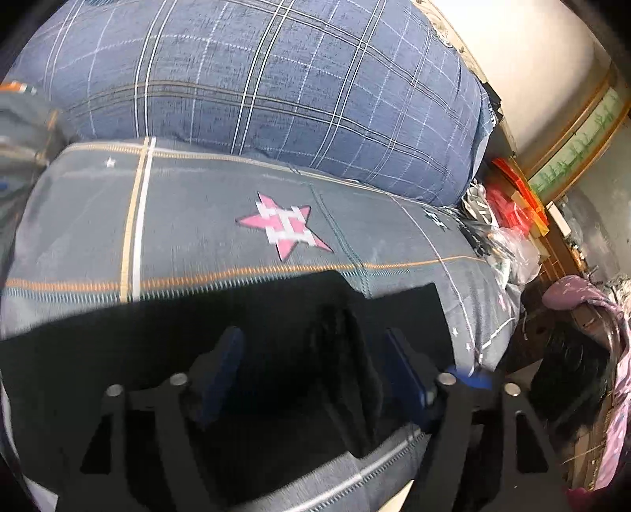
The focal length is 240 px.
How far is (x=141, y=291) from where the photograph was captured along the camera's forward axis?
0.493 feet

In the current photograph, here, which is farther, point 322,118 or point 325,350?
point 322,118

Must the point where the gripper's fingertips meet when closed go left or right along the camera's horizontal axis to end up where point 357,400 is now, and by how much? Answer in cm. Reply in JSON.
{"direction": "right", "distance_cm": 3.5}

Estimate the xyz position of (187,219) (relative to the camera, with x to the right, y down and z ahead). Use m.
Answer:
(-0.121, -0.045, 0.208)

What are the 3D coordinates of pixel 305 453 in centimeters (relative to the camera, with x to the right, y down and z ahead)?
(-0.6, 13.6, 13.7)

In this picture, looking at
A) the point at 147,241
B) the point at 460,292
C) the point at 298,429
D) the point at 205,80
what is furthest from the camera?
the point at 460,292

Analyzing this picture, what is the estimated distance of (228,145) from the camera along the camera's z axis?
1.066 ft

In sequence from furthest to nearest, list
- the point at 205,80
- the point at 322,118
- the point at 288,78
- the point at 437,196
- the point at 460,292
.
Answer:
the point at 437,196 → the point at 460,292 → the point at 322,118 → the point at 288,78 → the point at 205,80

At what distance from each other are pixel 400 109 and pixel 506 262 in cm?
58.9

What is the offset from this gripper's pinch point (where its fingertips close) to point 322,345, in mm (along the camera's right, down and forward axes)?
(7, 31, 62)

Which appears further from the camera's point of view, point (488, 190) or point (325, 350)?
point (488, 190)

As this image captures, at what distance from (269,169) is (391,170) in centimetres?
31.3

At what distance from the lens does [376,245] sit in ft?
1.087

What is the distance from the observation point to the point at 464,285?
42.4cm

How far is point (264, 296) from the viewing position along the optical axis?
0.195 metres

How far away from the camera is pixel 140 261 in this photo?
16.2 centimetres

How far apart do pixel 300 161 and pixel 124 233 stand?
0.324 meters

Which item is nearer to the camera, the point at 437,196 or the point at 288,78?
the point at 288,78

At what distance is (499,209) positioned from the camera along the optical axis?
0.692m

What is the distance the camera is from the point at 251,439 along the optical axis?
5.02 inches

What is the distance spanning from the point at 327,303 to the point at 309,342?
4.3 cm

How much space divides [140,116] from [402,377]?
0.386 m

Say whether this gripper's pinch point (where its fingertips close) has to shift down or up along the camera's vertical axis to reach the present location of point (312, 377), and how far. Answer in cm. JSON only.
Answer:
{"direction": "down", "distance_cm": 5.2}

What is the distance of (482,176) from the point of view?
754 mm

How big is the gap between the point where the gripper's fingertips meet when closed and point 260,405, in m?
0.073

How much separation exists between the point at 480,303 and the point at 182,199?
1.871ft

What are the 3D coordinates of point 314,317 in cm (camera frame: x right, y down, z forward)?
(0.0, 4.4, 20.4)
